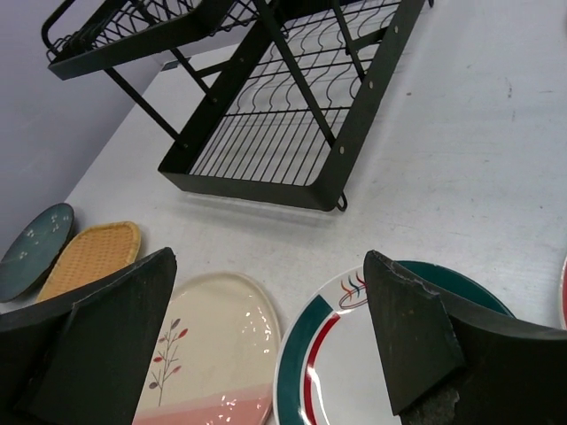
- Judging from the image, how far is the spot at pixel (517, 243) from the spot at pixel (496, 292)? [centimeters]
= 4.7
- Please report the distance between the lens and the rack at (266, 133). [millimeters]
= 532
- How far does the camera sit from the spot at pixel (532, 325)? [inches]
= 2.9
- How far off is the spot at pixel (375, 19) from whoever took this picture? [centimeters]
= 54.5
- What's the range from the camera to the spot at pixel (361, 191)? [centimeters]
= 39.6
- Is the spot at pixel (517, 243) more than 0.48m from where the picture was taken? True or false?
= false
